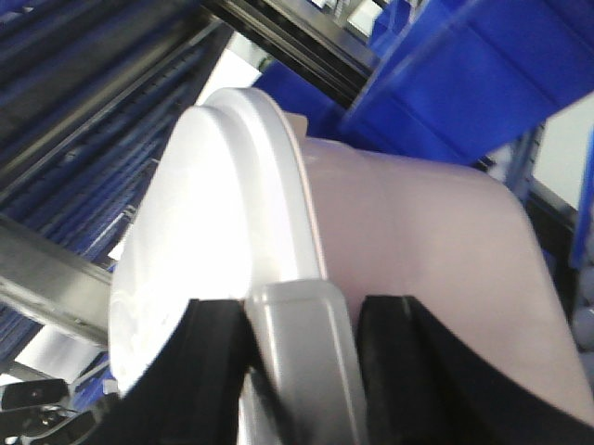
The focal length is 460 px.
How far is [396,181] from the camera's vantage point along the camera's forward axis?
178 millimetres

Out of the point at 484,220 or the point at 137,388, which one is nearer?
the point at 137,388

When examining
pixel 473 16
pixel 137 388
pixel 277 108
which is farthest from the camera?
pixel 473 16

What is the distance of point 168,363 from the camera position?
0.086m

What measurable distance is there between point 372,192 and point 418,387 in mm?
94

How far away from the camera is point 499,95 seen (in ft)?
1.842

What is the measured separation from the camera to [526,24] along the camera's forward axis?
43.6 centimetres

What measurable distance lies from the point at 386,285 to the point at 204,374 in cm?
8.1

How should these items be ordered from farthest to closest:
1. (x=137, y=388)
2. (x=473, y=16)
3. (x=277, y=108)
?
1. (x=473, y=16)
2. (x=277, y=108)
3. (x=137, y=388)

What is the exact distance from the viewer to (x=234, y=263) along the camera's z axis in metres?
0.125

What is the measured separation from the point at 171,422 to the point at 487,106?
1.951ft

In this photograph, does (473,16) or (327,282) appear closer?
(327,282)

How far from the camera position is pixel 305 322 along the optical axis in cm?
9.7

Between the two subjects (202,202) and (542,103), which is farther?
(542,103)

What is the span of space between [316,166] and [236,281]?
0.056 metres

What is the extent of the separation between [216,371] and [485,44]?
0.487 metres

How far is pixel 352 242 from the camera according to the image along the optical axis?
14.9 cm

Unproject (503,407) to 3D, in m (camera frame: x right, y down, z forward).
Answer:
(0.031, 0.030, 0.070)

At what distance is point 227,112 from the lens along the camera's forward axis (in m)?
0.149

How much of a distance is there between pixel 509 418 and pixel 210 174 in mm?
107

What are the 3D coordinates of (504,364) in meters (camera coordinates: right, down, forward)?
(0.075, 0.057, 0.167)

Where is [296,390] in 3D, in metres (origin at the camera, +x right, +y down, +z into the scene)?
(0.000, 0.037, 0.092)

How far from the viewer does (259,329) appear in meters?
0.099
